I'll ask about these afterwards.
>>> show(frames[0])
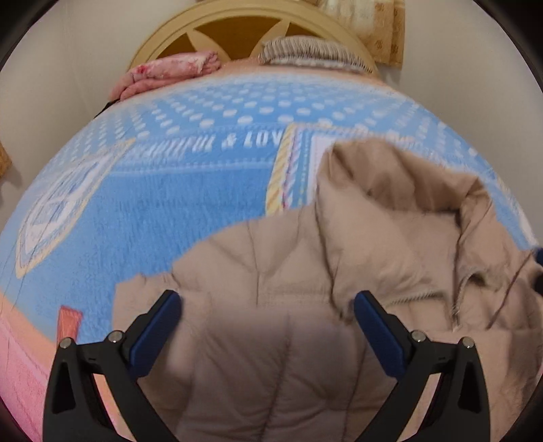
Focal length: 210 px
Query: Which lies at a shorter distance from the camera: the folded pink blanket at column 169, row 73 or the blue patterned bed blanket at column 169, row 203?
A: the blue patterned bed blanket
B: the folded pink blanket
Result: A: the blue patterned bed blanket
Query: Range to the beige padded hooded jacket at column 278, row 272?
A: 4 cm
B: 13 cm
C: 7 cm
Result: B: 13 cm
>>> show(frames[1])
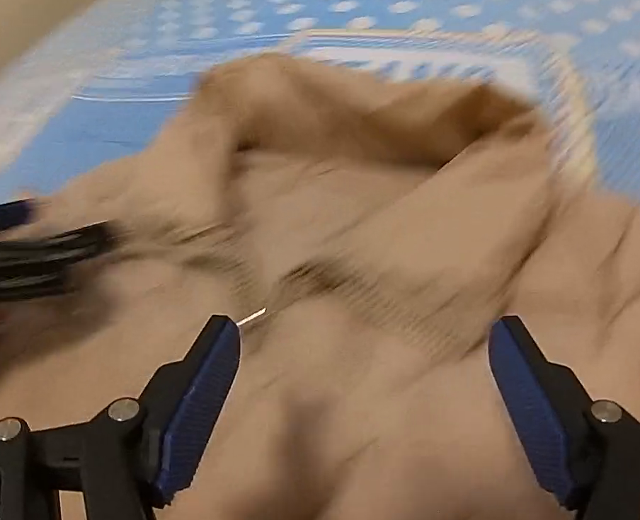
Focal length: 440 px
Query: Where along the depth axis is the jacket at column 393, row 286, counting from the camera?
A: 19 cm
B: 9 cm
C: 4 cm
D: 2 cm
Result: A: 19 cm
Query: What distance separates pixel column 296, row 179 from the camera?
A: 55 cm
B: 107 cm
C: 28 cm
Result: C: 28 cm
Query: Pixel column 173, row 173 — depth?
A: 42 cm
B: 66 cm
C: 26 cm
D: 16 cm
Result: C: 26 cm
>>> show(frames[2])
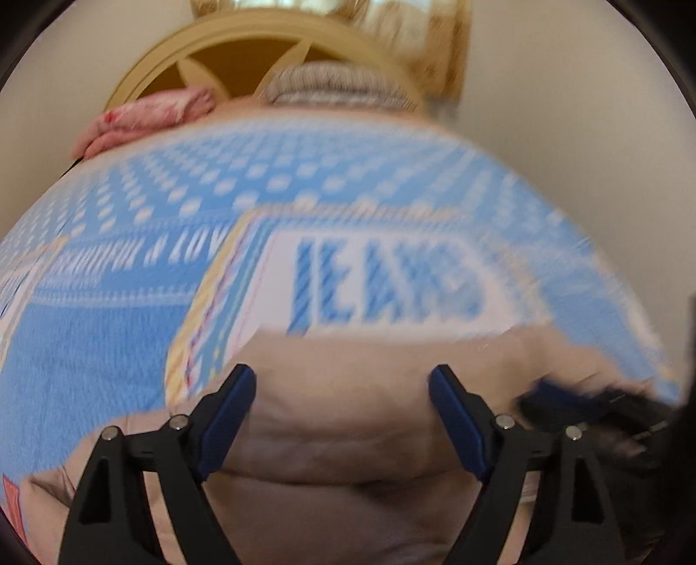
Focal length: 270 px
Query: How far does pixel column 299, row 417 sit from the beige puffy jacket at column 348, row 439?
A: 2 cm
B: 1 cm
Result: A: 2 cm
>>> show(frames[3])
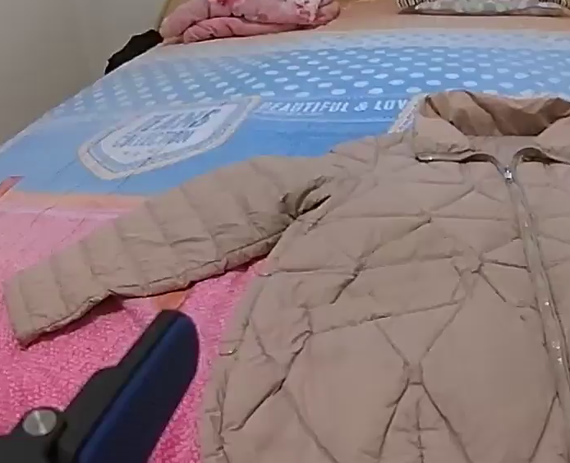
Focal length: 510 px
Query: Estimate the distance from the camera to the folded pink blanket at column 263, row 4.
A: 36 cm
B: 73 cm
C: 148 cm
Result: C: 148 cm
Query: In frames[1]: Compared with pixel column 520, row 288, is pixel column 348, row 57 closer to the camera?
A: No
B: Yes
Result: A: No
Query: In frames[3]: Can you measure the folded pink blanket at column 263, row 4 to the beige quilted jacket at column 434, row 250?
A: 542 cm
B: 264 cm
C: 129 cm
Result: C: 129 cm
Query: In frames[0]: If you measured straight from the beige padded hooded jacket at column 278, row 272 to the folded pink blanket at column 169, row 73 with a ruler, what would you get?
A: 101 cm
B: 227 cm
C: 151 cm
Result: A: 101 cm
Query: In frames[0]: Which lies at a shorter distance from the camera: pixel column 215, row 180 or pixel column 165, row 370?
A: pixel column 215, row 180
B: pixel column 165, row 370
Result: B: pixel column 165, row 370
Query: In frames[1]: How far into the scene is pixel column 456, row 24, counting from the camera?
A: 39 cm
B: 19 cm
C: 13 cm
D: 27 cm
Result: A: 39 cm
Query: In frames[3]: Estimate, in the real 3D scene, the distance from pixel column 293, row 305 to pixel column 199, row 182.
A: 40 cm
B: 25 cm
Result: B: 25 cm
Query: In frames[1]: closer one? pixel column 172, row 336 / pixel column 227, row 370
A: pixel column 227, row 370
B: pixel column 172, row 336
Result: A: pixel column 227, row 370
